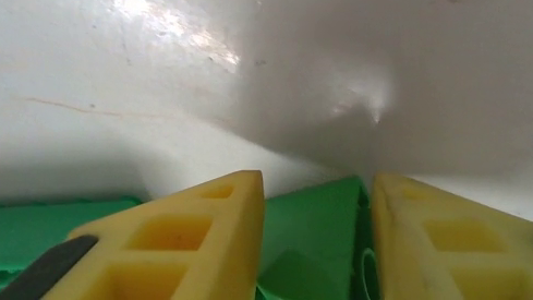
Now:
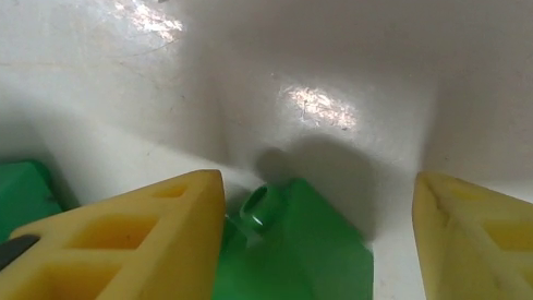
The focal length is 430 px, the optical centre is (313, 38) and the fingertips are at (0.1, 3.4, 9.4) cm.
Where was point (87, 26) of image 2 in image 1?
[189, 85]
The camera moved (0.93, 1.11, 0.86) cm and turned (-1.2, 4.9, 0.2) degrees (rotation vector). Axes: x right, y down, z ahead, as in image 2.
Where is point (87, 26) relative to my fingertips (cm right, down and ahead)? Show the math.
In image 1: (189, 85)
Lens distortion: small
Corrected for the turn = (189, 85) rotated by (1.2, -4.9, -0.2) degrees = (149, 78)
Parallax in x = 149 - 87 = 62 px
Pixels from centre = 149 - 313 = -164 px
Depth = (focal length * move right - pixels from centre * move ahead) / parallax = (430 * 0.93 - (-164) * 0.86) / 62 = (399.9 - (-141.04)) / 62 = 540.94 / 62 = 8.7 cm
Right of the camera = (x - centre x) * depth / focal length = (87 - 313) * 8.7 / 430 = -4.6 cm
Down from the camera = (y - centre y) * depth / focal length = (26 - 38) * 8.7 / 430 = -0.2 cm
Offset = (right, down, depth) - fingertips = (-4.6, -0.2, 8.7) - (0.1, 3.4, 9.4) = (-4.7, -3.6, -0.7) cm
If I closed now, would that point be between the fingertips? no
